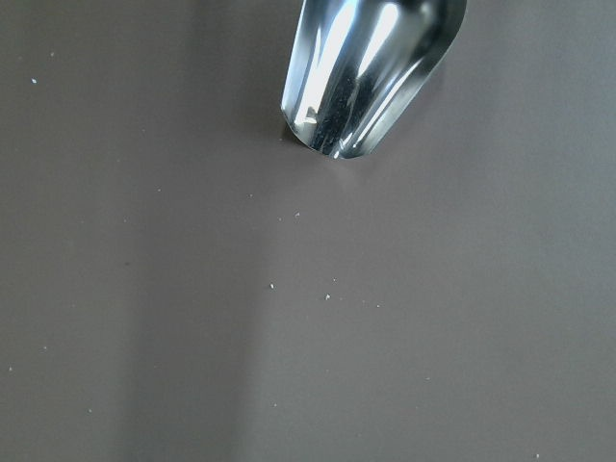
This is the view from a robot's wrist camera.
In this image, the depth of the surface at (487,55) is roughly 12 inches.
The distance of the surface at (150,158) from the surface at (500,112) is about 10 inches.
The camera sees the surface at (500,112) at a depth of 12 inches.
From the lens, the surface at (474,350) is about 12 inches away.
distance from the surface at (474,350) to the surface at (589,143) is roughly 6 inches
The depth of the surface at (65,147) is 13 inches.
